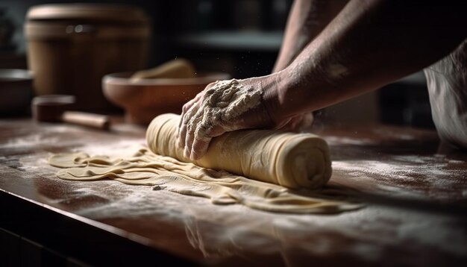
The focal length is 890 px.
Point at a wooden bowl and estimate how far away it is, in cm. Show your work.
Pixel: (153, 93)
Endpoints: (107, 98), (229, 77)
Apparent size = sqrt((229 - 107)**2 + (98 - 77)**2) = 124 px
Real size ~ 23.2 cm
Distance = focal length * real size / apparent size = 890 * 23.2 / 124 = 166.5 cm
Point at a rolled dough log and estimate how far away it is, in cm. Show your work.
Pixel: (254, 154)
Endpoints: (146, 135), (330, 166)
Apparent size = sqrt((330 - 146)**2 + (166 - 135)**2) = 187 px
Real size ~ 24.8 cm
Distance = focal length * real size / apparent size = 890 * 24.8 / 187 = 118.0 cm
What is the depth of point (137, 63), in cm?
203.0
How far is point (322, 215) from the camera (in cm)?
109.2
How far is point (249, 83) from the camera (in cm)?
125.9
